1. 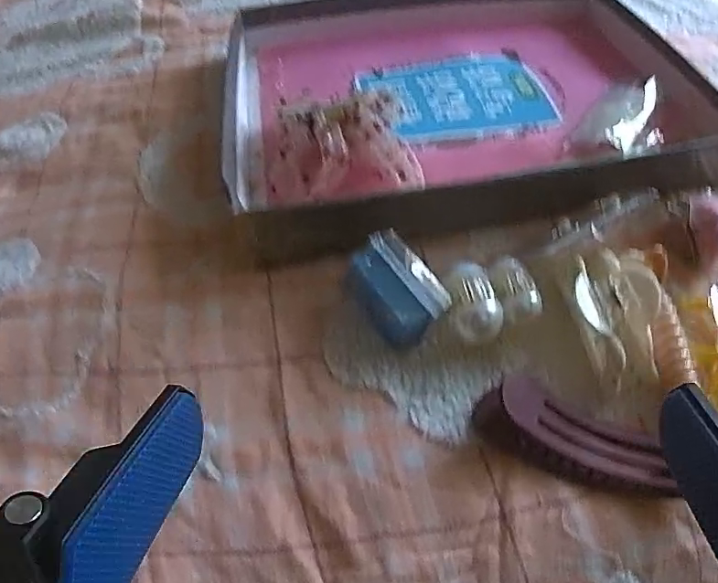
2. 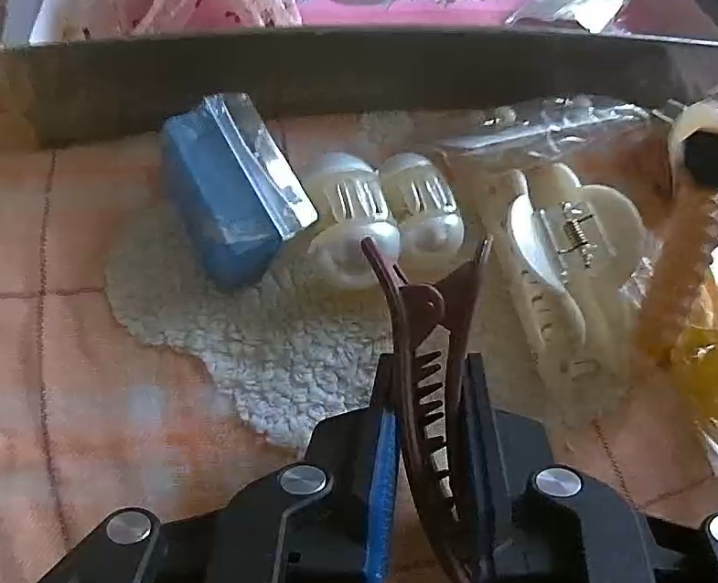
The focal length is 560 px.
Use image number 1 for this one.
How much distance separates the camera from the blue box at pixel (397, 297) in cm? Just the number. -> 23.4
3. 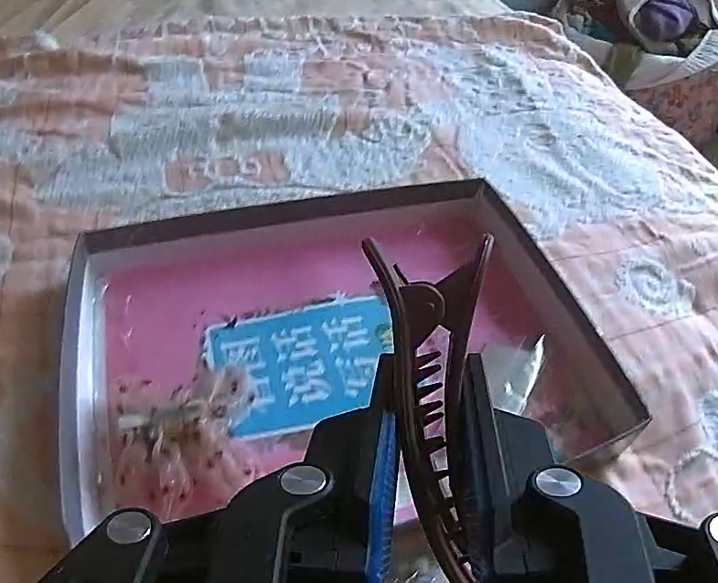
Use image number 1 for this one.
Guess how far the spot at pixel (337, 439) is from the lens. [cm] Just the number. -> 22.7
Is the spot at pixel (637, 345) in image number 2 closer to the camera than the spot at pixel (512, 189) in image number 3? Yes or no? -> Yes.
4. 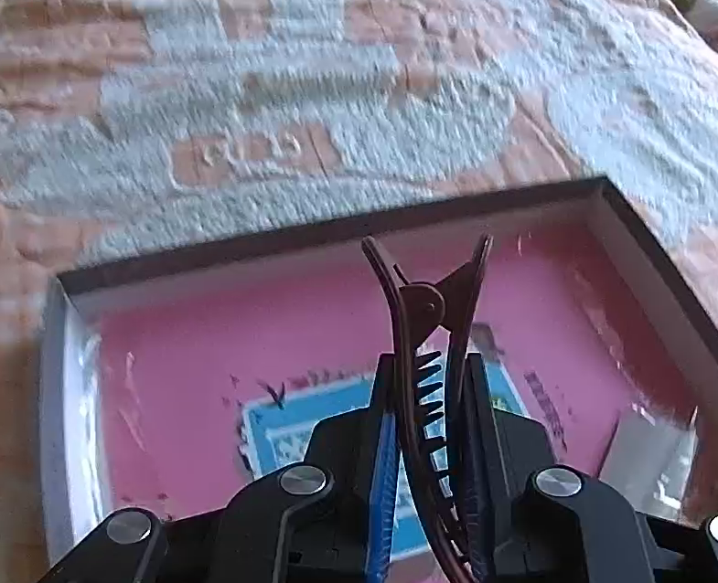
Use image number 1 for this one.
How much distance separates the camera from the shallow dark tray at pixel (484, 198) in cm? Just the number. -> 26.4
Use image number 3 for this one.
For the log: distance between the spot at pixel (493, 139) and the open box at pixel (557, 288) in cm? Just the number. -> 23.8
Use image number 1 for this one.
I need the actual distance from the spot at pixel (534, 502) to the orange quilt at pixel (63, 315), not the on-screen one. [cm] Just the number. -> 23.7
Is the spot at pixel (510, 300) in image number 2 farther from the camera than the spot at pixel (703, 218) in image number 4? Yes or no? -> No.
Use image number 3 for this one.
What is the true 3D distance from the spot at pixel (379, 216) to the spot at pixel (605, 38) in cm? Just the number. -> 129.6
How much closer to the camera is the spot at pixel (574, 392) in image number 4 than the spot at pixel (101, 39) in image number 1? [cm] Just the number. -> 18.2
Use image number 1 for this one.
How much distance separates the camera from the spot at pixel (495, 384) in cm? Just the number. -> 24.1
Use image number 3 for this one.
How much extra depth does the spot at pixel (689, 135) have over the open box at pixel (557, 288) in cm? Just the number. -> 103.6
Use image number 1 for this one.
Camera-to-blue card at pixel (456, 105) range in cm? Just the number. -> 34.1
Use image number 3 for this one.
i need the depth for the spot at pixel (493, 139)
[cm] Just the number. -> 53.6
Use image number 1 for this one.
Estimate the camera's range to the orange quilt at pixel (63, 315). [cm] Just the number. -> 26.1
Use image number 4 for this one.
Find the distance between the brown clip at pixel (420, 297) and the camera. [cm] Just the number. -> 12.4
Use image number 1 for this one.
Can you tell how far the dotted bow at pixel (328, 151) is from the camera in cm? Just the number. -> 28.2
